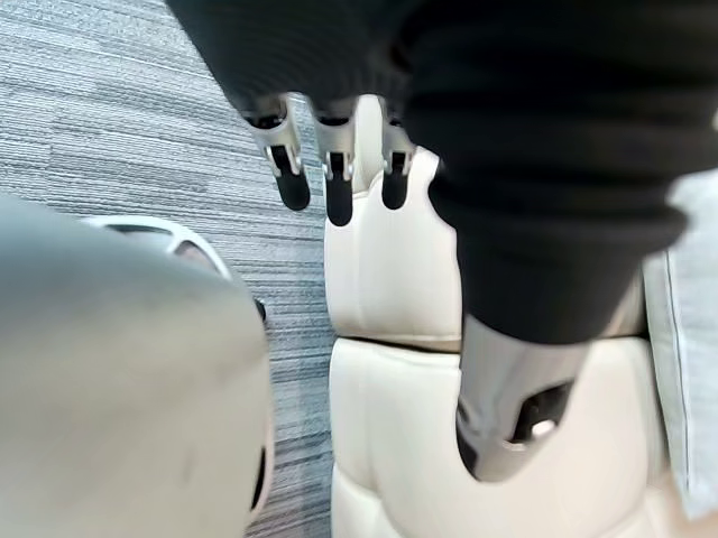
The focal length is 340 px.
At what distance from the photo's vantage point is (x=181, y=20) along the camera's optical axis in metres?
0.066

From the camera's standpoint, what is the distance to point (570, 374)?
0.072m

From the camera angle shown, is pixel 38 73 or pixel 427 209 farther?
pixel 38 73

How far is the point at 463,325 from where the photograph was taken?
81 millimetres

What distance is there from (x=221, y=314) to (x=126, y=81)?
1.884ft

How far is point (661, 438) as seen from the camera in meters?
0.406

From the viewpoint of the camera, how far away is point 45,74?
0.484 metres

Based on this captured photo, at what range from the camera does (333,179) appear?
0.534ft

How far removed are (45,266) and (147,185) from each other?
1.667 ft

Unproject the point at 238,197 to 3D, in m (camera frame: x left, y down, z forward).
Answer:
(0.224, -0.138, 0.583)

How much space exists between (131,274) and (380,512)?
40.2cm

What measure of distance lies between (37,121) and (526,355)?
0.687m

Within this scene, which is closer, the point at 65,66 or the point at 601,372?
the point at 601,372

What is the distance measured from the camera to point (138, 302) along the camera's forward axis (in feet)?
0.404

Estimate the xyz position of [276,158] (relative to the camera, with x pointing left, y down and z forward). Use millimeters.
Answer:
(39, -50, 142)

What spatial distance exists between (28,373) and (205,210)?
20.41 inches

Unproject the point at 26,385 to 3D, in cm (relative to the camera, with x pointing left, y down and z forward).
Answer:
(9.2, 2.9, 9.1)

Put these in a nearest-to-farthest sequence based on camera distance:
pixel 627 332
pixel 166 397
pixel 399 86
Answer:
pixel 399 86 → pixel 166 397 → pixel 627 332

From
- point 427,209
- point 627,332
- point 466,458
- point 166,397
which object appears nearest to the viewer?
point 466,458

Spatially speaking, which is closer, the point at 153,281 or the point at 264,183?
the point at 153,281

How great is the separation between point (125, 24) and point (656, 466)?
3.166 ft

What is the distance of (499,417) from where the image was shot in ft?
0.266

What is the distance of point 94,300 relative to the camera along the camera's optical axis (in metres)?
0.110
